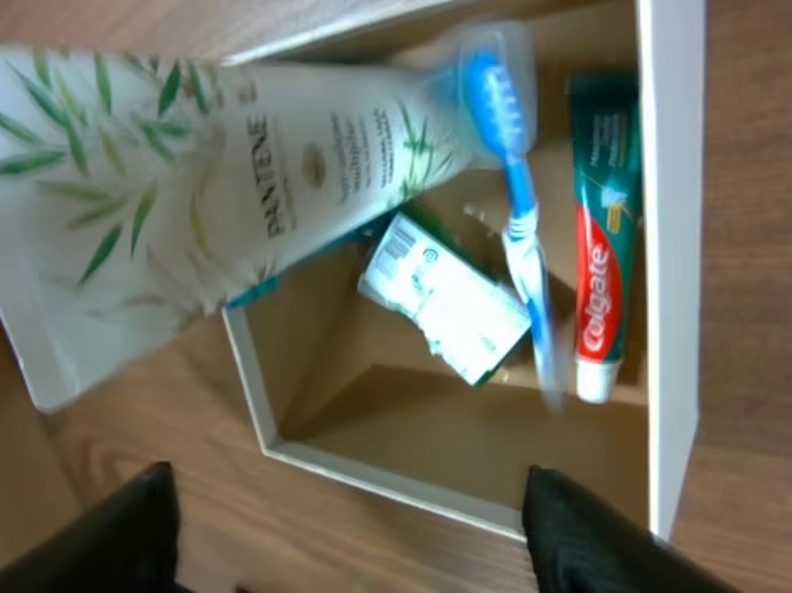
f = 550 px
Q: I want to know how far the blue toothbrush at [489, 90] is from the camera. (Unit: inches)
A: The blue toothbrush at [489, 90] sits about 8.0 inches away.
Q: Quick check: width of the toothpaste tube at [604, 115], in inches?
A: It measures about 0.9 inches.
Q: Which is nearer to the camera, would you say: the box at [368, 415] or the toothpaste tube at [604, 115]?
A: That's the toothpaste tube.
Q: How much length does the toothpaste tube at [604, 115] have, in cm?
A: Looks like 14.2 centimetres.
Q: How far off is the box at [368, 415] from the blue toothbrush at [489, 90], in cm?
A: roughly 17.8 centimetres
